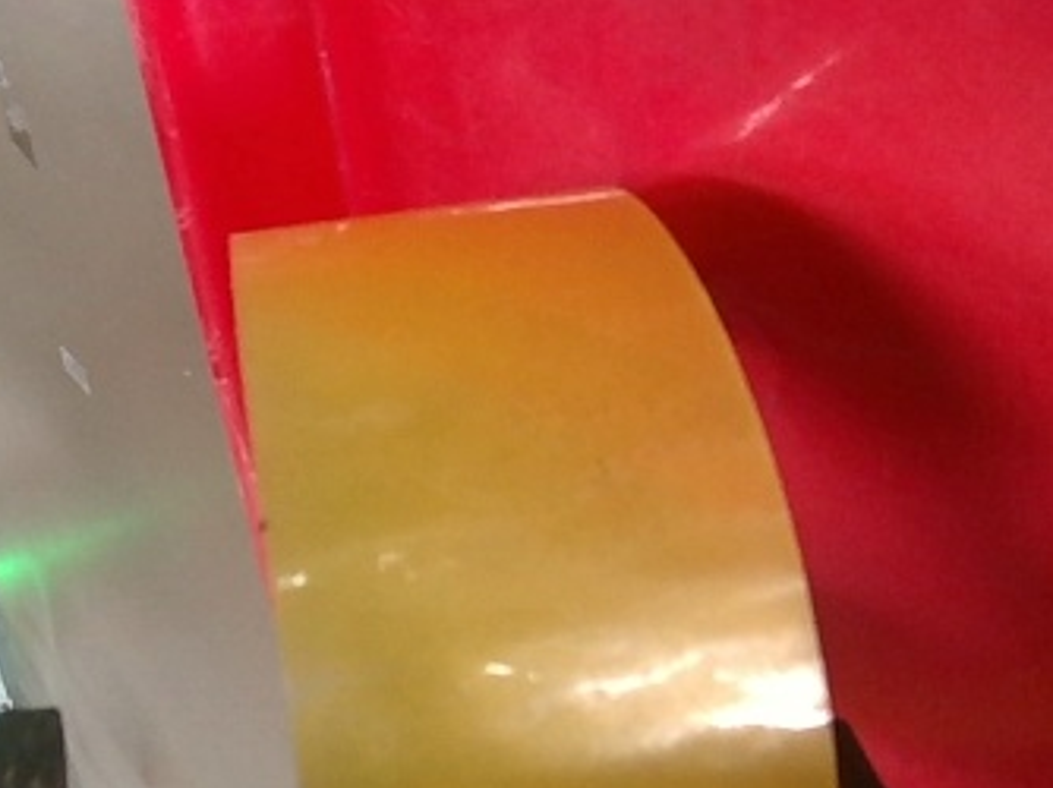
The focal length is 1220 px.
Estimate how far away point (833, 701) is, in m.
0.18
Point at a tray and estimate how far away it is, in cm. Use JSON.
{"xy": [925, 17], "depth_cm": 12.9}
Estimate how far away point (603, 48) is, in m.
0.17
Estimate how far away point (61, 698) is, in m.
0.94
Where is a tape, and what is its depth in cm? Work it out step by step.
Location: (512, 581)
Edge pixels: (287, 672), (808, 598)
Span in the image = √((808 - 287)² + (672 - 598)²) = 526 px
True span ≈ 4.8 cm
Distance from the camera = focal length × true span / span in the image = 1220 × 4.8 / 526 = 11.1 cm
